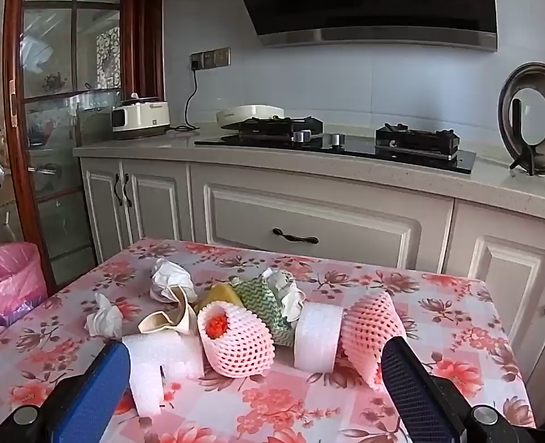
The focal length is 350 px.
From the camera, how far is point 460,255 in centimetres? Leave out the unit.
63.6
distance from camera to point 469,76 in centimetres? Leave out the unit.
96.0
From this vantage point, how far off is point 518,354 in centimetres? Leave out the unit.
59.4
